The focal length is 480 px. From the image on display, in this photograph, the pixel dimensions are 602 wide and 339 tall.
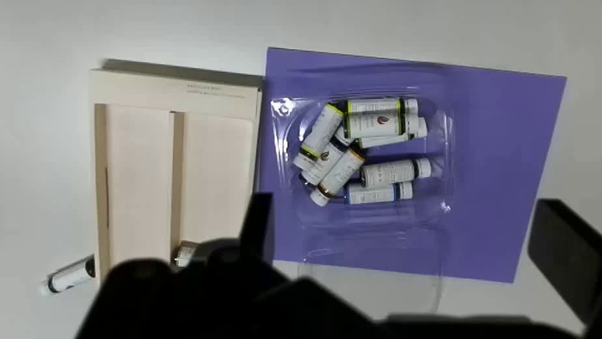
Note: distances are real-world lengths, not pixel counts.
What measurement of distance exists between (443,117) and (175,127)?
0.30 metres

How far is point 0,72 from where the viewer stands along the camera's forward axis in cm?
54.2

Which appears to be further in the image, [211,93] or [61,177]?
[61,177]

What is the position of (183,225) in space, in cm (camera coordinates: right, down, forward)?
(-14.4, 6.8, 59.4)

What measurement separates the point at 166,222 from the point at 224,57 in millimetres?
214

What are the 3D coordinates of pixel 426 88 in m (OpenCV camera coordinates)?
(0.140, -0.090, 0.527)

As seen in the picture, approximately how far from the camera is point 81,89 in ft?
1.79

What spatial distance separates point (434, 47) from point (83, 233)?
1.559 feet

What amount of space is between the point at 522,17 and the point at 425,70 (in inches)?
4.49

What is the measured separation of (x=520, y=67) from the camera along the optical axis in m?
0.52

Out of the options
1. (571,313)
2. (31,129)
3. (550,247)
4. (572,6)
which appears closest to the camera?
(550,247)

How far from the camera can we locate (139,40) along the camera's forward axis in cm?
52.4

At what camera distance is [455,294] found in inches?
24.41

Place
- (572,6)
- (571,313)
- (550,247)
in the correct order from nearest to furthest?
1. (550,247)
2. (572,6)
3. (571,313)

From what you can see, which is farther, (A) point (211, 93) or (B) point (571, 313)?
(B) point (571, 313)

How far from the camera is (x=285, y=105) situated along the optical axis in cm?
53.8

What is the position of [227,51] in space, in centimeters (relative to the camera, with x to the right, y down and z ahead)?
(-8.0, -12.8, 52.2)

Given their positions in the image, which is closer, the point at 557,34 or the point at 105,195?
the point at 557,34

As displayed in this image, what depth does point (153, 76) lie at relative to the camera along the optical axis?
508mm

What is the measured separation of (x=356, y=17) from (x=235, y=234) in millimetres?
293

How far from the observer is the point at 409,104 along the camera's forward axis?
50.9 centimetres

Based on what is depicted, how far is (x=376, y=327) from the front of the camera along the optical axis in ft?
0.28

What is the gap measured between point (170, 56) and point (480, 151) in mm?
367
